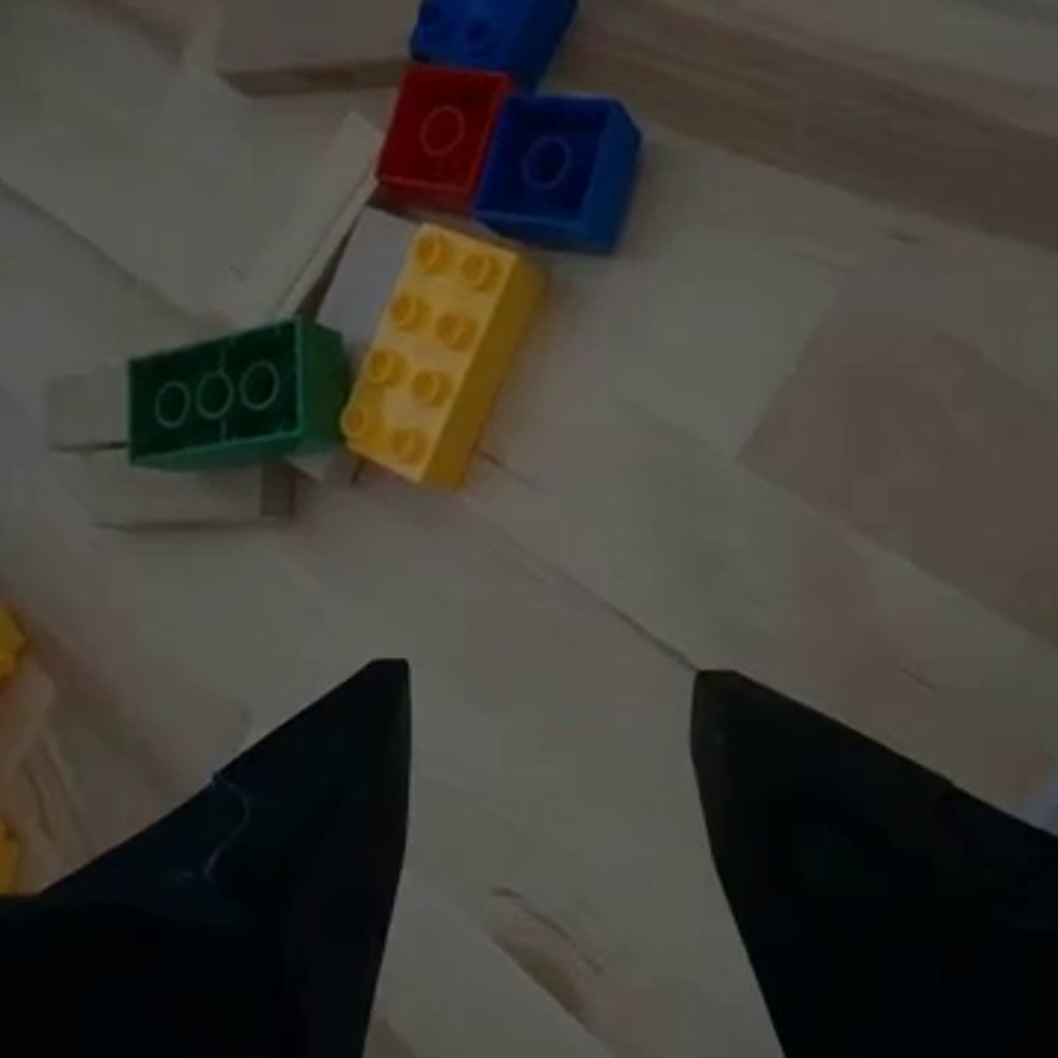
Looking at the picture, what's the actual width of the yellow brick at <468, 295> in cm? 3.7 cm, roughly.
How much is the width of the blue brick at <565, 142> in cm? Just about 3.6 cm.
From the camera, how far is the yellow brick at <468, 295> in cm? I'd estimate 24.7 cm.
How far is the green brick at <239, 398> from where the picture was taken in cm? 26.1 cm or so.
The yellow brick at <468, 295>, length end to end in cm? around 6.2 cm
